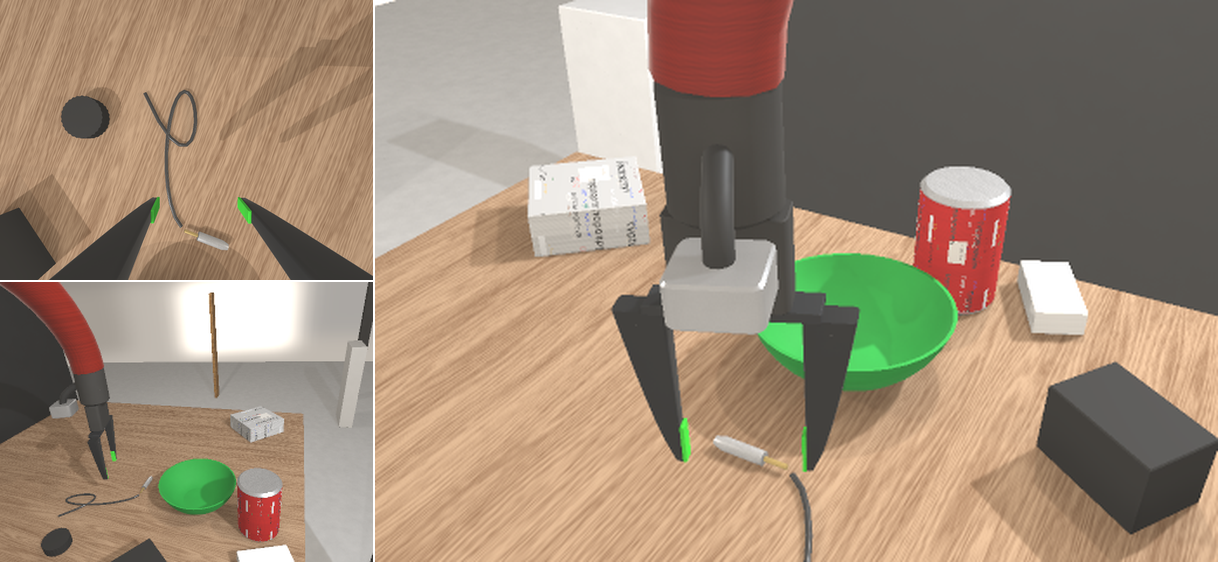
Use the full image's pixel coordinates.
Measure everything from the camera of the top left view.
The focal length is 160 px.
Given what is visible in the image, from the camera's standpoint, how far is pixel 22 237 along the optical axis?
0.20 m

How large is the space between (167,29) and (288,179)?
242 millimetres

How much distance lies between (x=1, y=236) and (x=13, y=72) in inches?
7.95

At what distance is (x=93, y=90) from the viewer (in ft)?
0.70

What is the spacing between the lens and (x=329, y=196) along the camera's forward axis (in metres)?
0.20

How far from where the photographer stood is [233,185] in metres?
0.21

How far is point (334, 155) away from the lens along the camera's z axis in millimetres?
201

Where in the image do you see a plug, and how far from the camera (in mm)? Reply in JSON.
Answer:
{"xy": [209, 239], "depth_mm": 198}

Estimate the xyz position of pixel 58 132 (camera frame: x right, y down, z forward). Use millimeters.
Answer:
(-169, -10, 215)

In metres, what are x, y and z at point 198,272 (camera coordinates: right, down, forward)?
(0.015, 0.168, 0.209)

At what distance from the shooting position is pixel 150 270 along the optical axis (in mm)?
211

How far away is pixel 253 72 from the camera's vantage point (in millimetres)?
204

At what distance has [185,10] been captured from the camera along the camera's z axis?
0.21 metres

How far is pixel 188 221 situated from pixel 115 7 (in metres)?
0.29

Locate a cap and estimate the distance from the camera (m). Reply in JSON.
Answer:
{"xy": [85, 117], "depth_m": 0.196}

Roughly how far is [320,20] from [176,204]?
11.33 inches
